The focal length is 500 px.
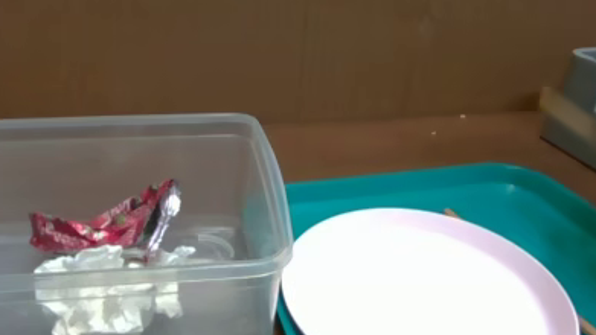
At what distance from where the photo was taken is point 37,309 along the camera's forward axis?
21.1 centimetres

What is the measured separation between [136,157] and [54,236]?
81 mm

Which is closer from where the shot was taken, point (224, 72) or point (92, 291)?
point (92, 291)

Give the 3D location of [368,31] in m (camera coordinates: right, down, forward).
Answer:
(0.080, -0.160, 0.601)

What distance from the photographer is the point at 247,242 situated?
0.362 m

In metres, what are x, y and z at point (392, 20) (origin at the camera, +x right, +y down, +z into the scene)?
(0.109, -0.172, 0.604)

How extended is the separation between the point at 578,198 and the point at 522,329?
19.2 cm

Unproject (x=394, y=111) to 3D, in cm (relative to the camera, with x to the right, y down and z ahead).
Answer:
(12.2, -7.1, 66.1)

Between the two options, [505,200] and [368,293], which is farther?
[505,200]

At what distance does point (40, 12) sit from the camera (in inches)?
19.85

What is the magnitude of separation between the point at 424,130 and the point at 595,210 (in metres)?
0.226

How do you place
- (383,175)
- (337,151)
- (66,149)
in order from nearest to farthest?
(66,149)
(383,175)
(337,151)

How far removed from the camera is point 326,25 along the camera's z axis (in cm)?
58.5

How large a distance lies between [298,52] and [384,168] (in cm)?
17.3

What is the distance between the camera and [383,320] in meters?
0.325

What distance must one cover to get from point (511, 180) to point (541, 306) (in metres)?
0.195

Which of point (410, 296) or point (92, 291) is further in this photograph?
point (410, 296)

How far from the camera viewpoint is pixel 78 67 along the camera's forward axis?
53.8cm

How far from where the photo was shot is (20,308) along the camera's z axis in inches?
8.20

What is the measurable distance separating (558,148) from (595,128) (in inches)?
2.05

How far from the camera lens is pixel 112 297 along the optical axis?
8.56 inches

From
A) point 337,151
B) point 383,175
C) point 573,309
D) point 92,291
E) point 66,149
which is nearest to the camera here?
point 92,291

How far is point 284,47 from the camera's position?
584 mm
